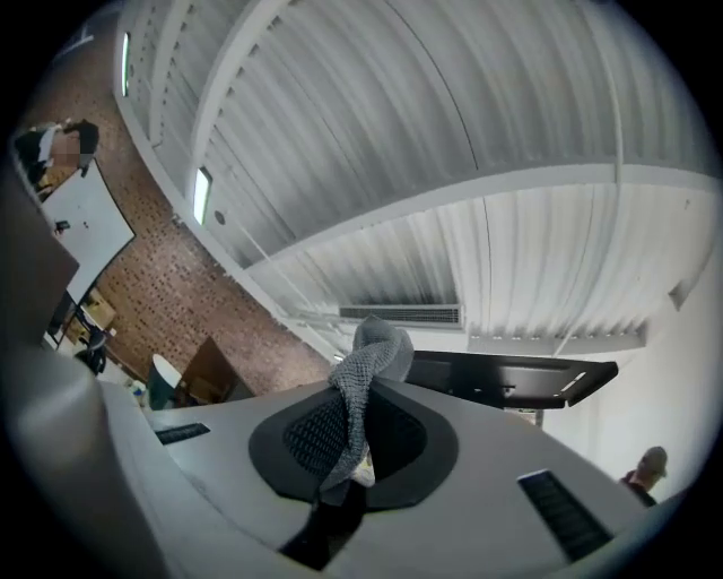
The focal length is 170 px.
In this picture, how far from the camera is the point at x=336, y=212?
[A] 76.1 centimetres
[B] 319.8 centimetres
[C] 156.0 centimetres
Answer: [C] 156.0 centimetres
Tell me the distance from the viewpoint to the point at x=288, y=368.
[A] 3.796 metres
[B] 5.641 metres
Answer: [A] 3.796 metres
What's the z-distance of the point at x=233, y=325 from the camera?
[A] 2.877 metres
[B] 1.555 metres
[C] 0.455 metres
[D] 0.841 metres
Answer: [A] 2.877 metres
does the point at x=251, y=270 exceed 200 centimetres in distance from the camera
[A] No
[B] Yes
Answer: [B] Yes
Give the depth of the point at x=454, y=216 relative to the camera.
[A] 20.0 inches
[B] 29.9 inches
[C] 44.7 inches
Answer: [C] 44.7 inches
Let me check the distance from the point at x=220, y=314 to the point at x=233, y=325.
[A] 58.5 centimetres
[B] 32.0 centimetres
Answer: [B] 32.0 centimetres
